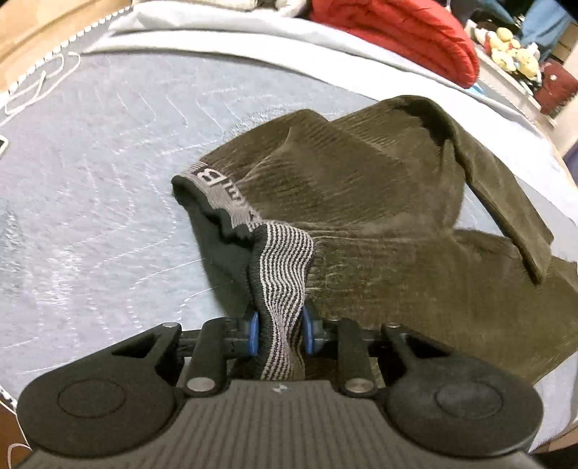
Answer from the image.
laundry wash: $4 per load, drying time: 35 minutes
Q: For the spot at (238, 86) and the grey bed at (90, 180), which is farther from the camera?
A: The spot at (238, 86)
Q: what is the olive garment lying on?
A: a grey patterned bed sheet
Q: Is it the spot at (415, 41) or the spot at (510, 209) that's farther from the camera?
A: The spot at (415, 41)
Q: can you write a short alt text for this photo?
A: a black gripper pinches the striped edge of a dark olive garment spread out on a grey patterned sheet.
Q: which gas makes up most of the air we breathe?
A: nitrogen
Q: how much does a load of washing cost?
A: it costs $4 per load.
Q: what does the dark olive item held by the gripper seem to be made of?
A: it looks like a soft, stretchy knit fabric.
